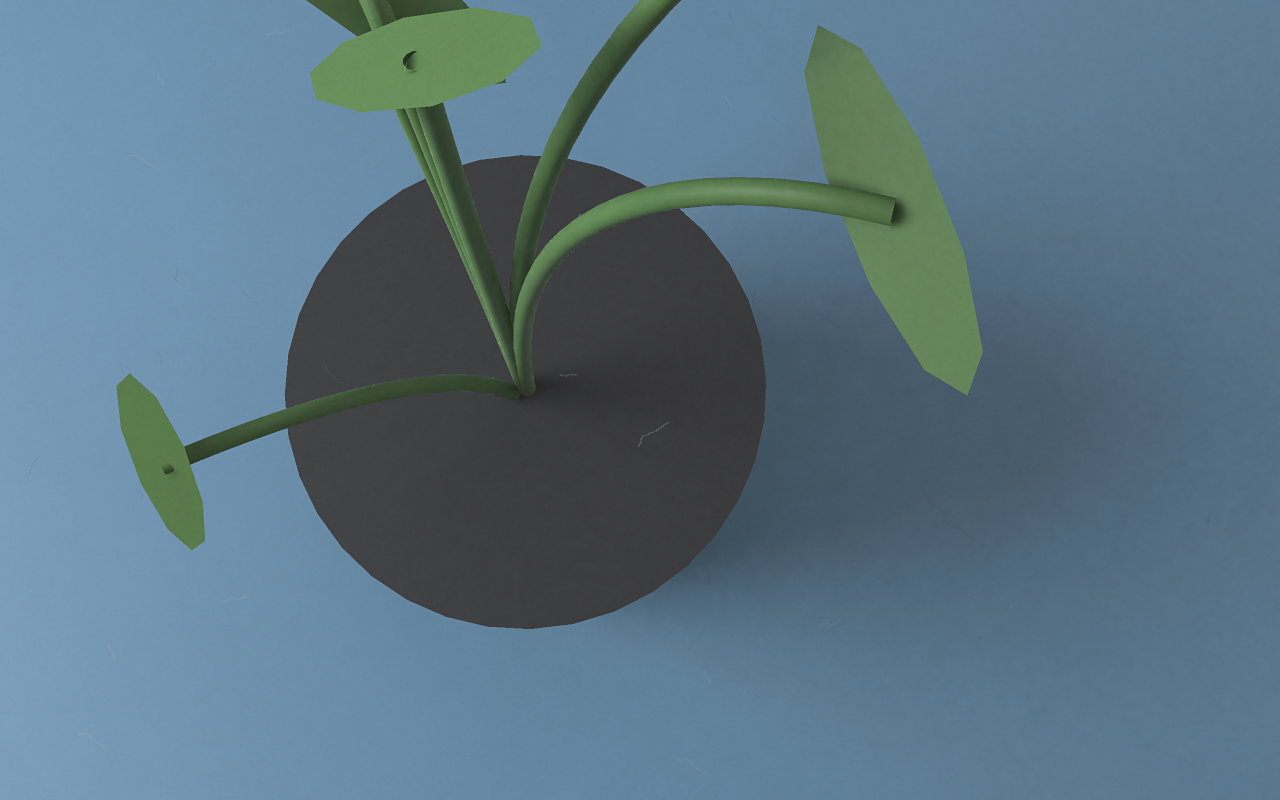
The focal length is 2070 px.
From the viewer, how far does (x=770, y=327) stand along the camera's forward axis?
61.0 centimetres

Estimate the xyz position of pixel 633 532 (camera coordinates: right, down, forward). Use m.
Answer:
(-0.002, 0.032, 0.495)

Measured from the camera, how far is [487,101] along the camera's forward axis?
0.62 m

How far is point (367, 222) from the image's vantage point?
0.51 metres

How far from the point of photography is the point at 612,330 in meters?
0.50

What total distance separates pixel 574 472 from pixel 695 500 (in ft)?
0.10

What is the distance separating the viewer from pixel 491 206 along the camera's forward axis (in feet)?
1.67

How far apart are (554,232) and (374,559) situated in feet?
0.30

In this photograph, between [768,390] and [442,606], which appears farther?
[768,390]

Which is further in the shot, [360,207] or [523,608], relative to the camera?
[360,207]

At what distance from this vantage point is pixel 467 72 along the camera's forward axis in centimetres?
26.7

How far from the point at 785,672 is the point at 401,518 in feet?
0.48

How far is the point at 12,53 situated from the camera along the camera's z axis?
62.7 centimetres

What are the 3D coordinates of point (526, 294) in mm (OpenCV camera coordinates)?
(-21, -20, 385)

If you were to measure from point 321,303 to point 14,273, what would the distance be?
6.09 inches

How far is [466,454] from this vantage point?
1.635 ft

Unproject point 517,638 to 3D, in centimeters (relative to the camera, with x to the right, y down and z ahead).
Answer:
(-3.5, 6.8, 59.5)

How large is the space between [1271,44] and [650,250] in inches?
9.13

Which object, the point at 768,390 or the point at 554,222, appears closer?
the point at 554,222

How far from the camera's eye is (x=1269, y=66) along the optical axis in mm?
622

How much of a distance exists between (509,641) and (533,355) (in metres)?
0.12
